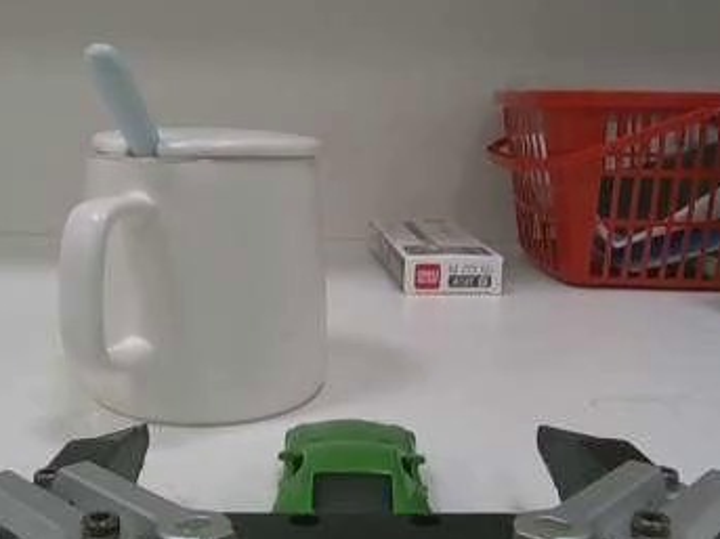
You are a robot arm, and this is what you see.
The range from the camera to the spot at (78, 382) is 312 mm.
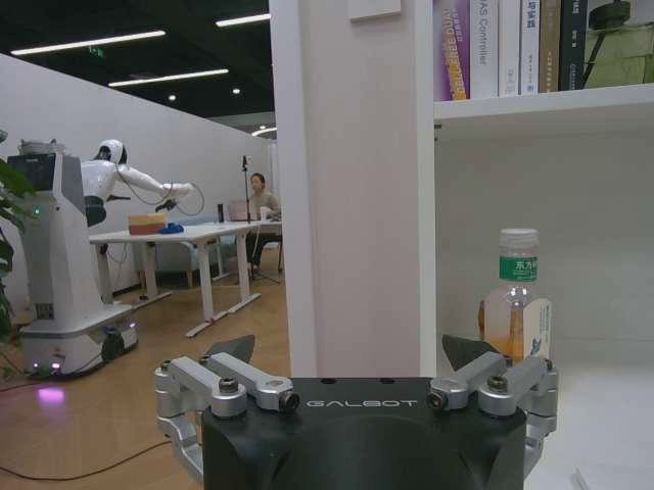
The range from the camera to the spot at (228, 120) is 6739 mm.
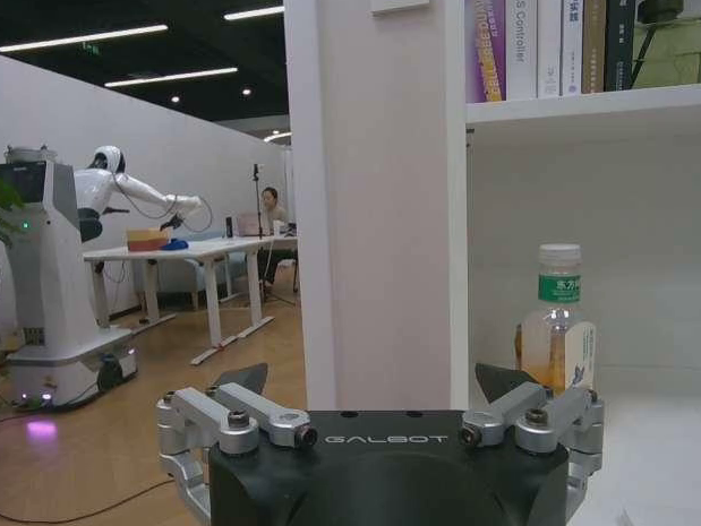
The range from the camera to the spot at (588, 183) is 619 mm.
